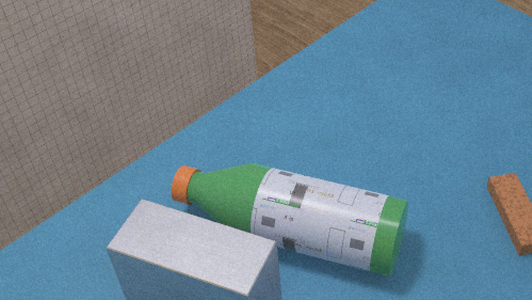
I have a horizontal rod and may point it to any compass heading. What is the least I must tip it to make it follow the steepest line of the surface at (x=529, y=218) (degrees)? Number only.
0

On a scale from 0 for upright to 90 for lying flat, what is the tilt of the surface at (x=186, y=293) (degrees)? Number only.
0

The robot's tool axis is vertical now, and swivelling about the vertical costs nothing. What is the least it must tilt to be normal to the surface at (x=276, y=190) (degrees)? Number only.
11

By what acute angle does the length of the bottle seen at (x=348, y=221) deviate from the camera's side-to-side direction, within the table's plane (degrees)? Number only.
21

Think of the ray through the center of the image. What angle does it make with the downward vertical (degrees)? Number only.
43

